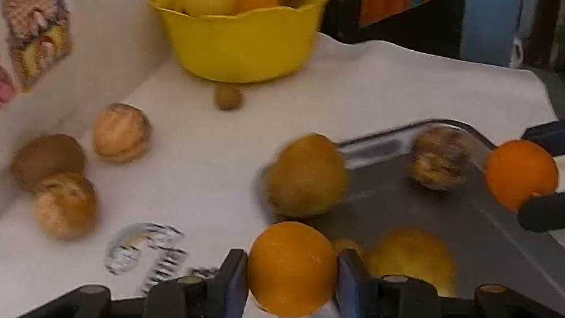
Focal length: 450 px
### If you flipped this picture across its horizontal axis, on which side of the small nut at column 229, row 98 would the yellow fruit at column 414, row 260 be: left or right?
Right.

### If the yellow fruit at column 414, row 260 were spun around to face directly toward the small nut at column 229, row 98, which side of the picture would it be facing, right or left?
Left.

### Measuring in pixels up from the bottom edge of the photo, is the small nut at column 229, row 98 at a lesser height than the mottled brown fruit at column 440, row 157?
No.

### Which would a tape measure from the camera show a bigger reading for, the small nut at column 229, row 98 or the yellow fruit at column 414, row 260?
The small nut.

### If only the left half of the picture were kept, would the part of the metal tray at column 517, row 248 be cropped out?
Yes.

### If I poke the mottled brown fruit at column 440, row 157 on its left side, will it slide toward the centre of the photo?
No.

